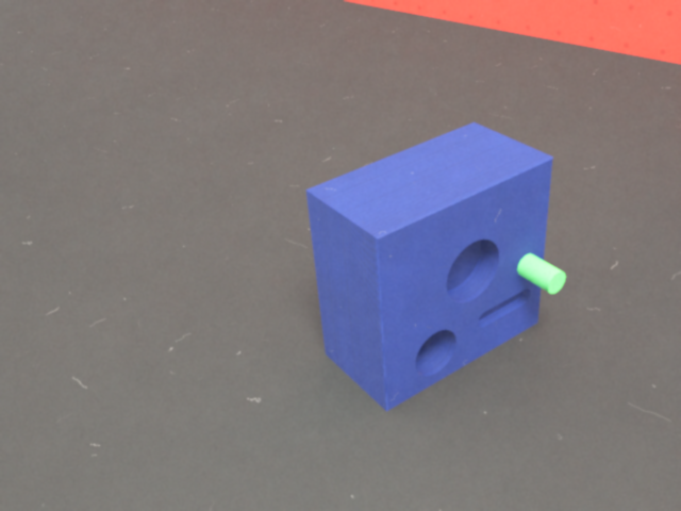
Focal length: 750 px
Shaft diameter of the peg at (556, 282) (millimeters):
10
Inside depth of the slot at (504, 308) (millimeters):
5
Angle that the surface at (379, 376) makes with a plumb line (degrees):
0
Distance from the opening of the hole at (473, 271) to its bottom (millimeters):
11
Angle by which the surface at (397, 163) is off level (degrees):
0
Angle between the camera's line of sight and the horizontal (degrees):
34
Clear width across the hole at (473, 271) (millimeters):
29
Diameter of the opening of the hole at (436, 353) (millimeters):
22
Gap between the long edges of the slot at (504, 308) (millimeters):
8
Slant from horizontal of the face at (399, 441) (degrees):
0
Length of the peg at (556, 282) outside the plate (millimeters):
17
